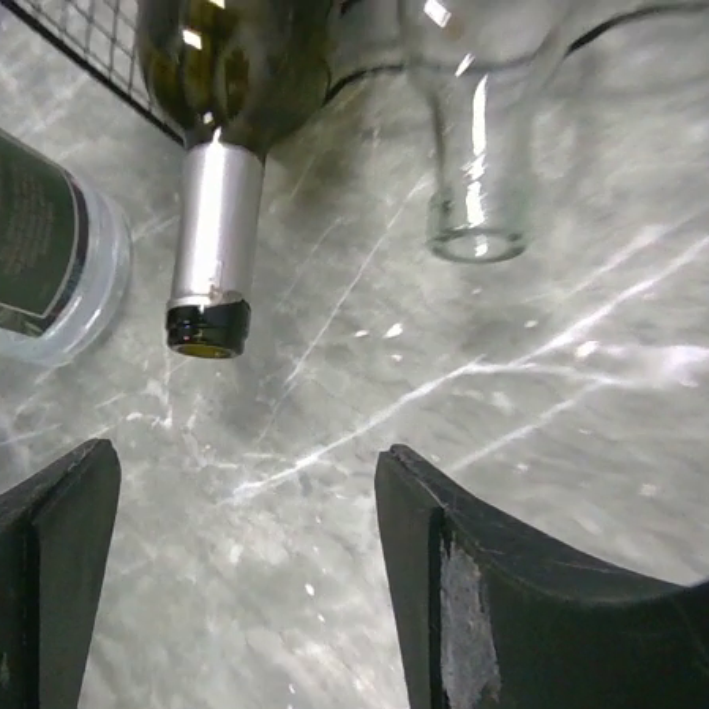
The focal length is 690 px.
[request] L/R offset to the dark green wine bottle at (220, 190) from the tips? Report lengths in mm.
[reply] Left: 13 mm
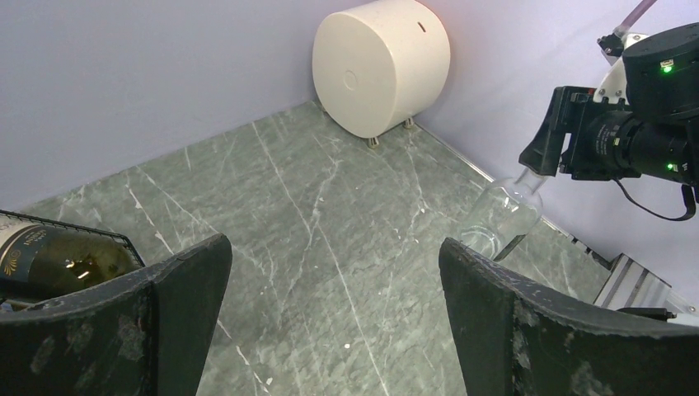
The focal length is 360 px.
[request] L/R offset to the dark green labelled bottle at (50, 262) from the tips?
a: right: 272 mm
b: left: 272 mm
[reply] b
